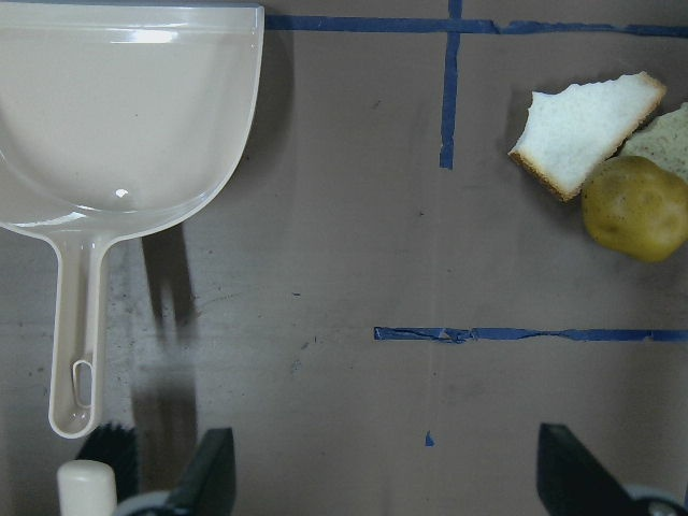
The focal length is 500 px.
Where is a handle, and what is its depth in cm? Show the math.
Pixel: (75, 409)
Endpoints: (76, 437), (80, 232)
Size in pixels = sqrt((80 - 76)^2 + (437 - 232)^2) = 205 px
Physical size: about 13.4 cm
Distance from the camera = focal length * physical size / size in pixels = 500 * 13.4 / 205 = 32.7 cm
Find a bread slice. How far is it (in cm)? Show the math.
Pixel: (576, 126)
Endpoints: (556, 93), (616, 148)
Size in pixels = sqrt((616 - 556)^2 + (148 - 93)^2) = 81 px
Physical size: about 6.2 cm
Distance from the camera = focal length * physical size / size in pixels = 500 * 6.2 / 81 = 38.3 cm
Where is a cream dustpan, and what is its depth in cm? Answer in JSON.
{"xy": [127, 99], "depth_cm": 37.4}
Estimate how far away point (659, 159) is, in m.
0.372
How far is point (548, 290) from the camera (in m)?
0.408
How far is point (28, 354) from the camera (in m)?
0.409
